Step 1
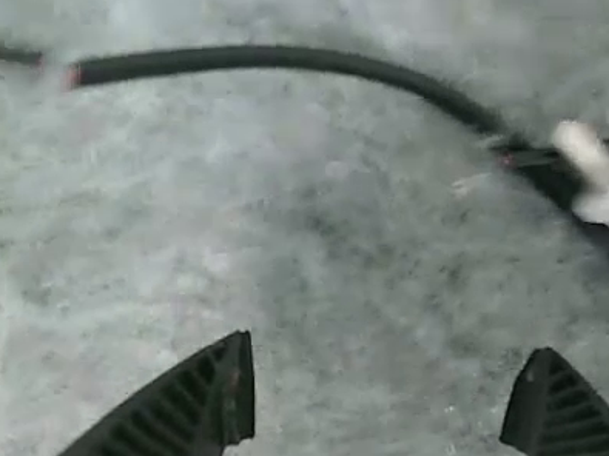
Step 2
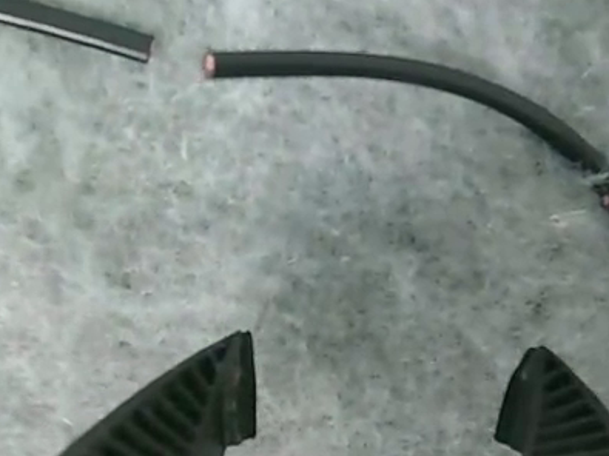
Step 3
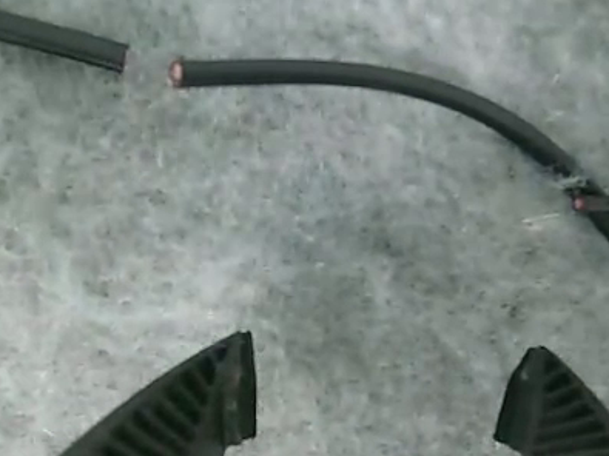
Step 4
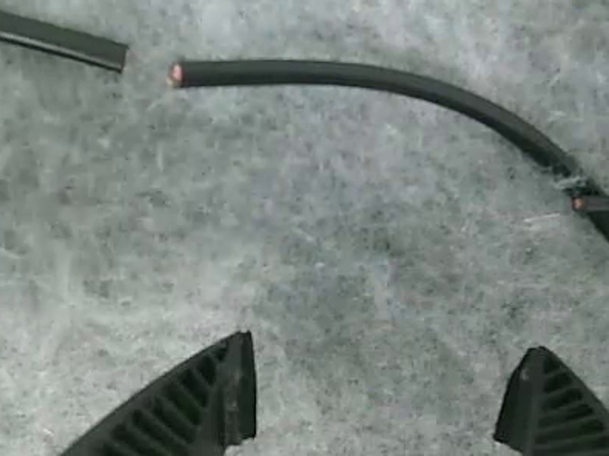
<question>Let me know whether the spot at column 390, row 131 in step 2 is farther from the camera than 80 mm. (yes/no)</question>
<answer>yes</answer>
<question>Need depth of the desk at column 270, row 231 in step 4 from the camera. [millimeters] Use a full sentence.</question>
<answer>Along the camera's viewing axis, the desk at column 270, row 231 in step 4 is 139 mm out.</answer>
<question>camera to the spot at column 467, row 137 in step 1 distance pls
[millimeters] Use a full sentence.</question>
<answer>In camera coordinates, the spot at column 467, row 137 in step 1 has a depth of 141 mm.</answer>
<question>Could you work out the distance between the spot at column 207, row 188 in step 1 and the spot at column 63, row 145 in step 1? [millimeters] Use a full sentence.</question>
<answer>Between the spot at column 207, row 188 in step 1 and the spot at column 63, row 145 in step 1, the distance is 29 mm.</answer>
